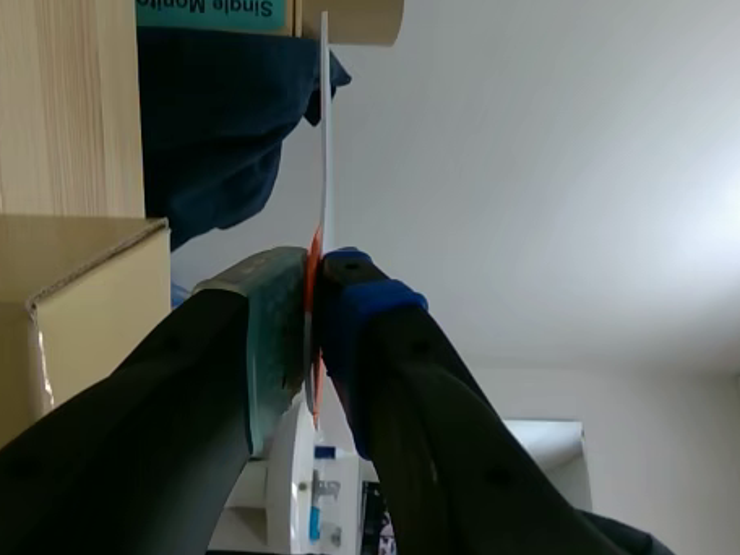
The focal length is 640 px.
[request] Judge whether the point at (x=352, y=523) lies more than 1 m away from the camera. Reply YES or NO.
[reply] YES
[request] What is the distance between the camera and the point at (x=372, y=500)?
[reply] 2.39 m
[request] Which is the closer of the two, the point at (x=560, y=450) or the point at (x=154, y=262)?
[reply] The point at (x=154, y=262)
